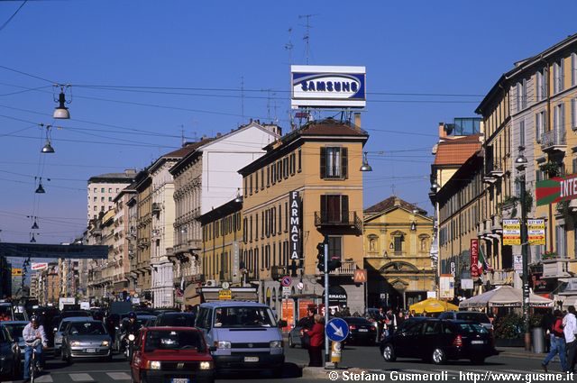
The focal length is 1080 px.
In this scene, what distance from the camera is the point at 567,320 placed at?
28.0 m

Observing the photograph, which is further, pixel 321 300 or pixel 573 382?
pixel 321 300

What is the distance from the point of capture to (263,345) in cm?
2705

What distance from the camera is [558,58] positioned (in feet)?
183

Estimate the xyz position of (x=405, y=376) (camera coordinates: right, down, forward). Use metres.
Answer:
(2.86, 4.53, 26.52)

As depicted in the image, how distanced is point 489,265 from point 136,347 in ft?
160

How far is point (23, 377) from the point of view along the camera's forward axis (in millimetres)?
28844

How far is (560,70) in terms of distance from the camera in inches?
2206

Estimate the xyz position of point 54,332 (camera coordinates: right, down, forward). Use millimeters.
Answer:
(-10113, 6119, 46812)

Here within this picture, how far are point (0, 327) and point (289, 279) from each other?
28.2 m

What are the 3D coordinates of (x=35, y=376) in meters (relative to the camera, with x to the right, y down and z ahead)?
(-6.79, 4.97, 29.09)

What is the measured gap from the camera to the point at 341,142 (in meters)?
78.2

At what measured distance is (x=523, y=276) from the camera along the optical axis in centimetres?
4253

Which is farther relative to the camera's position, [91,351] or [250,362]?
[91,351]

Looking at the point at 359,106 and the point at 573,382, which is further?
the point at 359,106

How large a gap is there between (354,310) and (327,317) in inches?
1989

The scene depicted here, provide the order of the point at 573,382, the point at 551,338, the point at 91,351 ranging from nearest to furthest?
the point at 573,382, the point at 551,338, the point at 91,351

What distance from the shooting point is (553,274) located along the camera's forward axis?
180ft

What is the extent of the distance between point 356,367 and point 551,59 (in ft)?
101

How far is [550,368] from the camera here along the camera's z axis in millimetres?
31406

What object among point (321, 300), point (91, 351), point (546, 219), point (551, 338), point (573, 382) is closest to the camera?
point (573, 382)

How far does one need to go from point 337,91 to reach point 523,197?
36.6m

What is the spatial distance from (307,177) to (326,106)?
5413 millimetres
